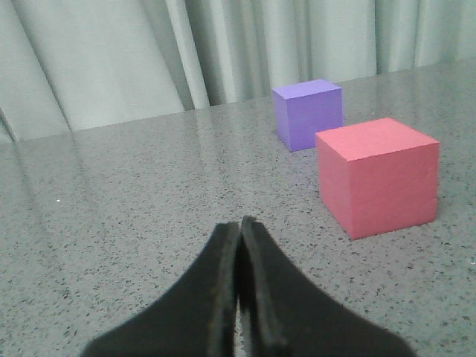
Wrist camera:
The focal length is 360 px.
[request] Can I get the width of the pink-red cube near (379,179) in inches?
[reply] Roughly 3.4 inches.
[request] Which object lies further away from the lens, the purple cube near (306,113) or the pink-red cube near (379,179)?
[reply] The purple cube.
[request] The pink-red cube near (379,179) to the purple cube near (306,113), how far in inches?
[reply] Roughly 6.5 inches.
